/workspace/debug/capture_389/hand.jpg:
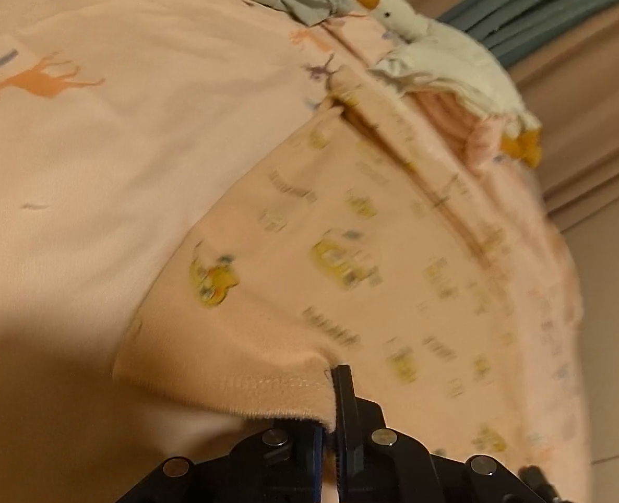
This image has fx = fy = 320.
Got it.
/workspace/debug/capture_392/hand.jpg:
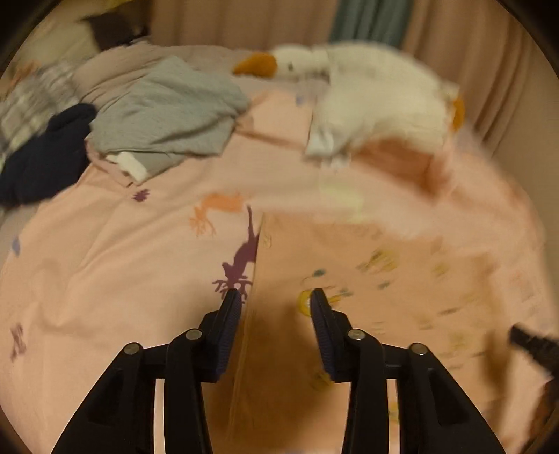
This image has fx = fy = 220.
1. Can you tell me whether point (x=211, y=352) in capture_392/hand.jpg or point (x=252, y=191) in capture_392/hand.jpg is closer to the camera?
Point (x=211, y=352) in capture_392/hand.jpg.
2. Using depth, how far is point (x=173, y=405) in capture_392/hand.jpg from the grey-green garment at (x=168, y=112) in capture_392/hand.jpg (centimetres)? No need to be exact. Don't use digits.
Thirty-nine centimetres.
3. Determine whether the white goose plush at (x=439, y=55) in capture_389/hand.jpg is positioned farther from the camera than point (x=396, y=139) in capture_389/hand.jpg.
Yes.
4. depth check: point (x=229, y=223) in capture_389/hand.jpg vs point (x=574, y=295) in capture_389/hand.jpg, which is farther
Point (x=574, y=295) in capture_389/hand.jpg.
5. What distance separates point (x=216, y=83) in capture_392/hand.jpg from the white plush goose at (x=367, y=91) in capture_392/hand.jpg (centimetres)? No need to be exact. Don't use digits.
Twenty-eight centimetres.
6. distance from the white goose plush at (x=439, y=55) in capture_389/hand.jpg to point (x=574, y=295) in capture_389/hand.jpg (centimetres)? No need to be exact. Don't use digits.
Seventy-five centimetres.
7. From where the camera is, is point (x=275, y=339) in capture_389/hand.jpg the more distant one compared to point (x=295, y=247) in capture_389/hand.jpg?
No.
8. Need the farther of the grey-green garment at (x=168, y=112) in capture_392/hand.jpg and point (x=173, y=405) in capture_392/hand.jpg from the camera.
The grey-green garment at (x=168, y=112) in capture_392/hand.jpg.
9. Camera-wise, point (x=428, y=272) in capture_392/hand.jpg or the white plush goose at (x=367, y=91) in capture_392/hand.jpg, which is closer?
Point (x=428, y=272) in capture_392/hand.jpg.
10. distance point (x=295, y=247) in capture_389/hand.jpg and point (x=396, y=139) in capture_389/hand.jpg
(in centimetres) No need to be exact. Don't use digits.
Twenty-four centimetres.
